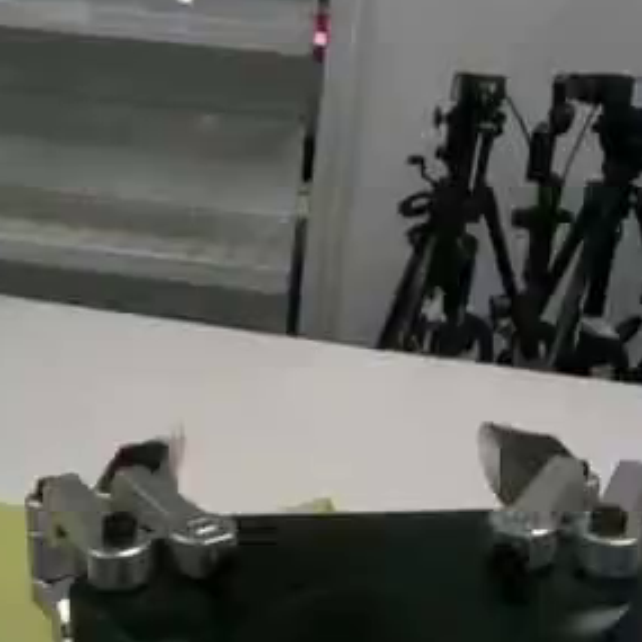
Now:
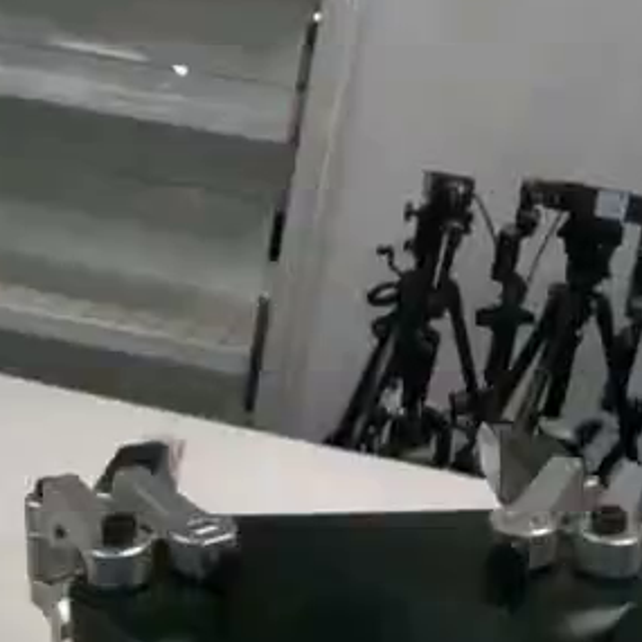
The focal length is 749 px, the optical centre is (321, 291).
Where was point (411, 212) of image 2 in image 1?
[440, 118]
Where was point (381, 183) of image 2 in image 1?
[407, 89]
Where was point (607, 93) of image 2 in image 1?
out of view
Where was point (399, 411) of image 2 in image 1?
[440, 318]
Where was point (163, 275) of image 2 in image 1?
[194, 202]
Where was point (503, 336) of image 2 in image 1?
[541, 238]
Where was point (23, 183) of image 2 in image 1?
[46, 120]
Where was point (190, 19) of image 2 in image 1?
out of view
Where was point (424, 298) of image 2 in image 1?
[459, 204]
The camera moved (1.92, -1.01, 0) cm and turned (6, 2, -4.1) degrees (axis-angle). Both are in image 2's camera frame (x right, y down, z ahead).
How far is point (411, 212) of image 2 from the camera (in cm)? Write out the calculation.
Same point in image 1: (440, 118)
Lens distortion: small
With the camera's turn undone = (440, 118) rotated by (-6, -2, 4.1) degrees = (420, 207)
Shift in x = 420 − 411 = 9 px, too small to triangulate
Depth ≈ 131.2 cm
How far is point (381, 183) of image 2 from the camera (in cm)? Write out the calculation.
Same point in image 1: (407, 89)
Lens distortion: small
With the camera's turn undone = (407, 89) rotated by (-6, -2, 4.1) degrees = (390, 177)
Shift in x = 390 − 381 = 9 px, too small to triangulate
Depth ≈ 165.2 cm
